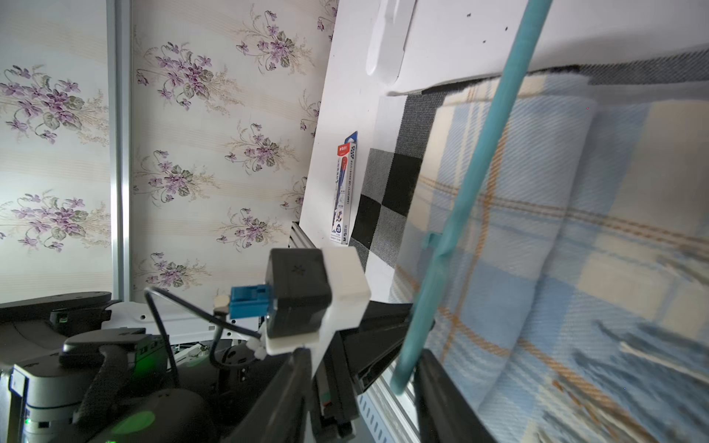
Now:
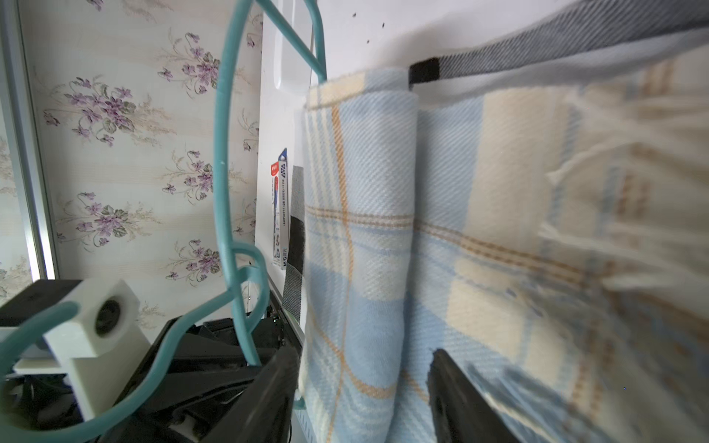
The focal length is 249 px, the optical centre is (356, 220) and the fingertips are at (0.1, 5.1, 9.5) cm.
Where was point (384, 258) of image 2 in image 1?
[536, 241]
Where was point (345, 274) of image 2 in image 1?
[469, 249]
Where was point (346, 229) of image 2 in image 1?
[486, 210]
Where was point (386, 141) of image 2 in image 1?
[563, 140]
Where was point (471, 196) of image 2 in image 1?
[622, 185]
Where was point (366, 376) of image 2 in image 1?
[491, 337]
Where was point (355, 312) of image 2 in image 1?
[487, 283]
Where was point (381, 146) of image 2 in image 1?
[557, 144]
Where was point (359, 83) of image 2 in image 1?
[538, 85]
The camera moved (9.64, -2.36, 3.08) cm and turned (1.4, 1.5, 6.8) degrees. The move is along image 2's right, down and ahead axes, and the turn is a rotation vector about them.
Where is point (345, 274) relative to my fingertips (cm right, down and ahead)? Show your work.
Same point in image 1: (469, 249)
Lens distortion: small
Without the rotation = (469, 249) rotated by (-1.4, -1.5, -6.8) degrees = (464, 242)
Parallax in x = 464 - 345 = 119 px
Pixels from centre = 464 - 356 = 108 px
Depth = (focal length * move right - pixels from centre * move ahead) / parallax = (249 * 9.64 - 108 * 3.08) / 119 = (2400.36 - 332.64) / 119 = 2067.72 / 119 = 17.4 cm
Right of the camera ≈ -0.8 cm
Down from the camera ≈ 3.5 cm
From the fingertips = (right, down, depth) - fingertips = (-0.8, 3.5, 17.4) - (0.1, 5.1, 9.5) = (-0.9, -1.6, 7.9) cm
Between the fingers? no
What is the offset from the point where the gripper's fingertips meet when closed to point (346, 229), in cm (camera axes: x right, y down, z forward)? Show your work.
Same point in image 1: (486, 210)
Lens distortion: small
Without the rotation = (486, 210) rotated by (-1.4, -1.5, -6.8) degrees = (476, 201)
Parallax in x = 476 - 346 = 130 px
Pixels from centre = 476 - 356 = 120 px
Depth = (focal length * move right - pixels from centre * move ahead) / parallax = (249 * 9.64 - 120 * 3.08) / 130 = (2400.36 - 369.6) / 130 = 2030.76 / 130 = 15.6 cm
Right of the camera = (x - centre x) * depth / focal length = (346 - 356) * 15.6 / 249 = -0.6 cm
Down from the camera = (y - centre y) * depth / focal length = (229 - 220) * 15.6 / 249 = 0.6 cm
From the fingertips = (right, down, depth) - fingertips = (-0.6, 0.6, 15.6) - (0.1, 5.1, 9.5) = (-0.7, -4.5, 6.1) cm
Between the fingers? no
